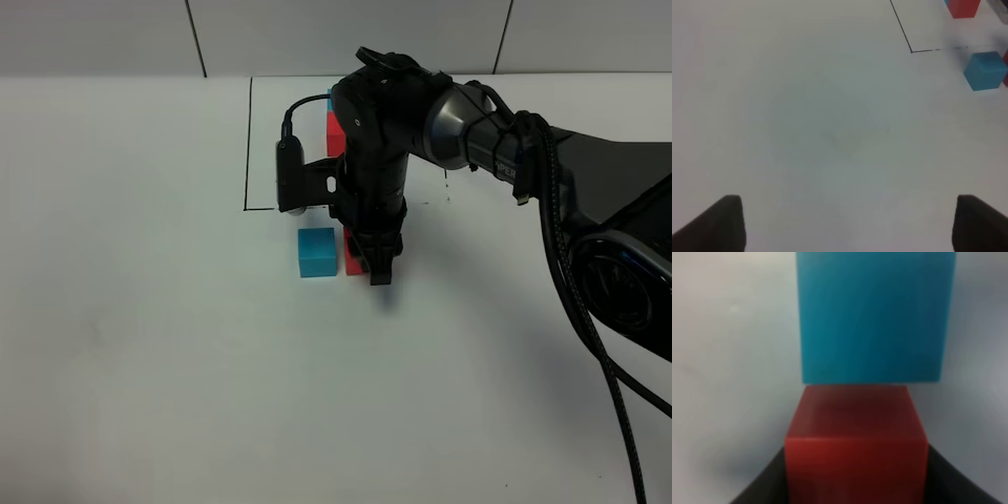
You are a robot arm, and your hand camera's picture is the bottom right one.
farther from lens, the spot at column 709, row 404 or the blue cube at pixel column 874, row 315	The spot at column 709, row 404
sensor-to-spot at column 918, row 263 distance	8.7 cm
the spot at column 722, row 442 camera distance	14.7 cm
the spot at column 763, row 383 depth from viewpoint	13.7 cm
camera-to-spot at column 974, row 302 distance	13.3 cm
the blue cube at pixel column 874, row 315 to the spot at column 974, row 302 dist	6.4 cm
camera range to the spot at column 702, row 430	14.3 cm
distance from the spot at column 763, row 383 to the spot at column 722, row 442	3.5 cm
